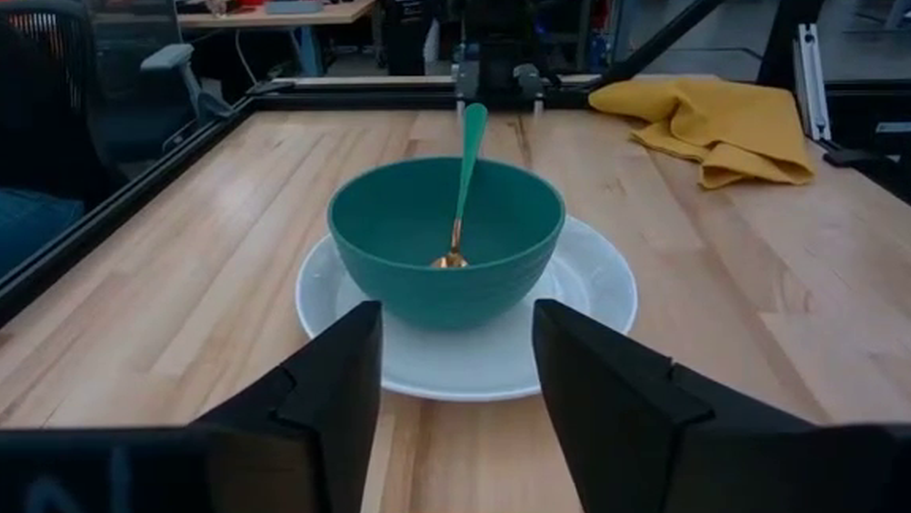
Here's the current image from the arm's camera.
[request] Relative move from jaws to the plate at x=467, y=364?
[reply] Estimate: 1.9 centimeters to the right, 11.9 centimeters down and 16.7 centimeters forward.
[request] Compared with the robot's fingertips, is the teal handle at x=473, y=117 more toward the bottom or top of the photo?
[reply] The teal handle at x=473, y=117 is closer to the top edge than the robot's fingertips.
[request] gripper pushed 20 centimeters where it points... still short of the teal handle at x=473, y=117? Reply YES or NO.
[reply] YES
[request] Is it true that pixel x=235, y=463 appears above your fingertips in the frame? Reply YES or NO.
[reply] NO.
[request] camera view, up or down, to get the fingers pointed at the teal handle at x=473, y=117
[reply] That's a move up.
